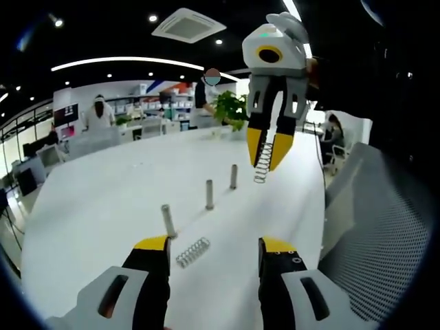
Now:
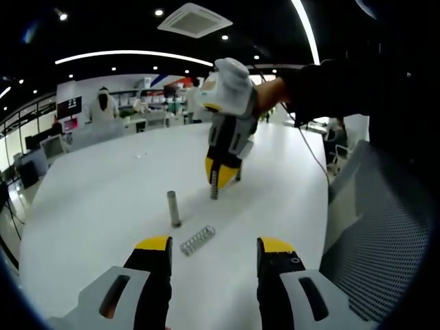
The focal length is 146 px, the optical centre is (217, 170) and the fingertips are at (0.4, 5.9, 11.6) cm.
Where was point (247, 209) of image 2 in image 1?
[243, 217]
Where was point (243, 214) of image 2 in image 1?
[240, 222]
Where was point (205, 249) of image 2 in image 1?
[200, 261]
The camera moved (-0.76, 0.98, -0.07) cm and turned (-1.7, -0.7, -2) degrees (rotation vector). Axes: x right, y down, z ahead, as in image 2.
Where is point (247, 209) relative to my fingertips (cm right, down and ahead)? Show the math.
Same point in image 1: (243, 217)
Lens distortion: small
Corrected for the turn = (243, 217) rotated by (1.7, 0.7, 2) degrees = (243, 213)
Parallax in x = 243 - 247 = -4 px, too small to triangulate
Depth by eye: about 25.0 cm
Right of the camera: about 5.2 cm
Down from the camera: about 6.9 cm
From the fingertips = (right, down, depth) - fingertips = (5.2, 6.9, 25.0) - (0.4, 5.9, 11.6) = (4.8, 1.0, 13.4) cm
Between the fingers? no
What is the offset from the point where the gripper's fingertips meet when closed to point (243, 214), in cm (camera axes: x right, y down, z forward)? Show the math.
Same point in image 1: (240, 222)
Lens distortion: small
Corrected for the turn = (240, 222) rotated by (1.7, 0.7, 2) degrees = (240, 218)
Parallax in y = 218 - 214 = 4 px, too small to triangulate
Depth by eye: about 23.7 cm
Right of the camera: about 4.4 cm
Down from the camera: about 7.4 cm
From the fingertips = (right, down, depth) - fingertips = (4.4, 7.4, 23.7) - (0.4, 5.9, 11.6) = (4.0, 1.5, 12.1) cm
Between the fingers? no
